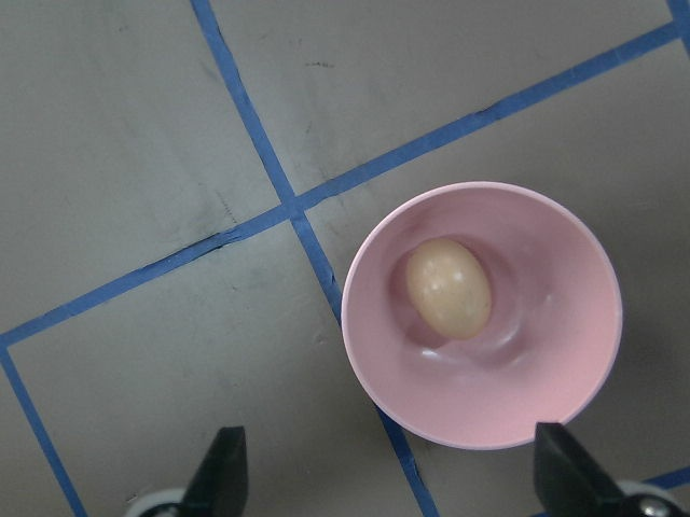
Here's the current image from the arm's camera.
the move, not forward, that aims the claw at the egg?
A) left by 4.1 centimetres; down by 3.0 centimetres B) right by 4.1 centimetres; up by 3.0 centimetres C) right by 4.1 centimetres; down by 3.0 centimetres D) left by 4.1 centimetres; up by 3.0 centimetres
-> B) right by 4.1 centimetres; up by 3.0 centimetres
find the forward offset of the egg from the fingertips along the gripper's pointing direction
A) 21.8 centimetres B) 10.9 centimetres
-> B) 10.9 centimetres
